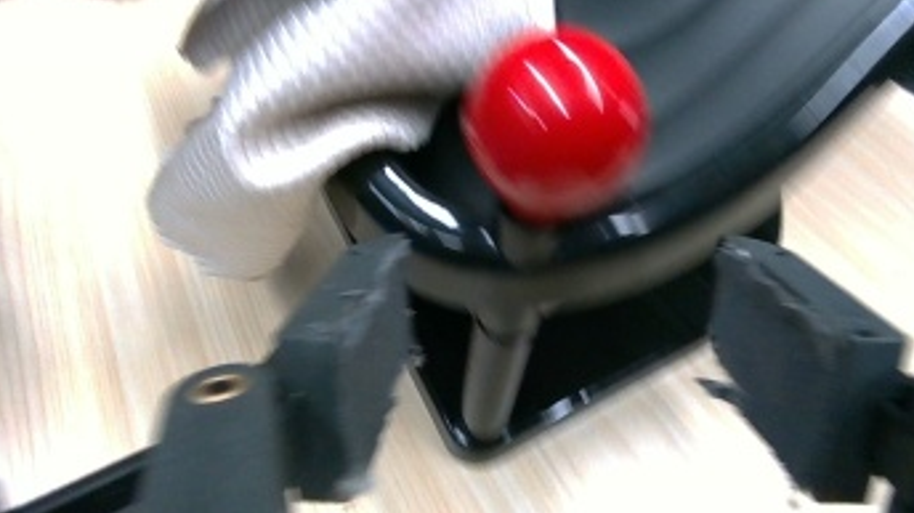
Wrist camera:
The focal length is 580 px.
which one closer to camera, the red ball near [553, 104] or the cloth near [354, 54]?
the red ball
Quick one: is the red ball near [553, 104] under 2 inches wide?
yes
